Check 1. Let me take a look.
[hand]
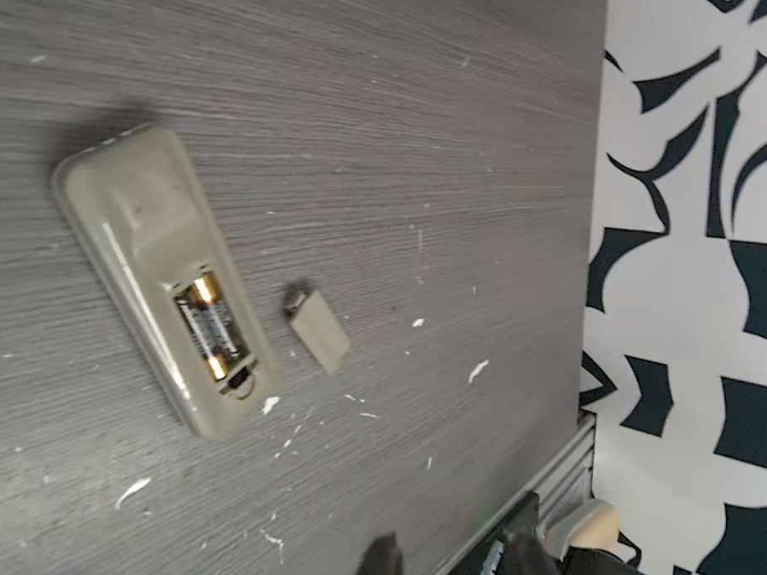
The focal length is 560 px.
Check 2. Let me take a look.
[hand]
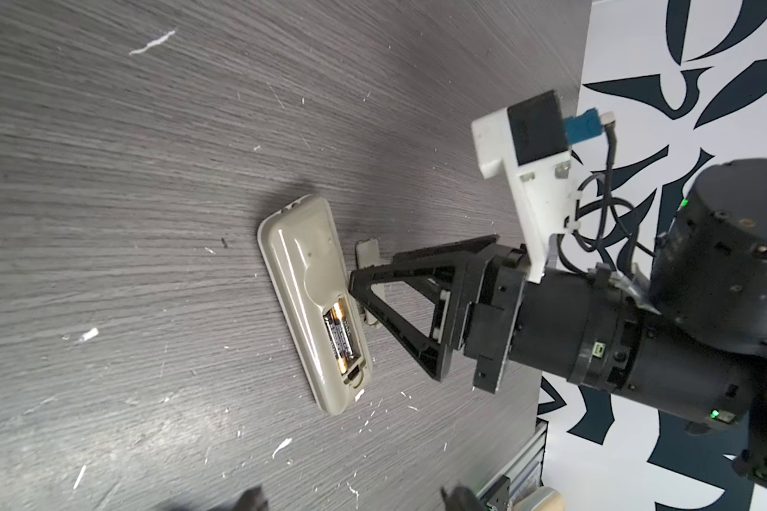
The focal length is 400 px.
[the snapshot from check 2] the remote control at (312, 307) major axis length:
0.127 meters
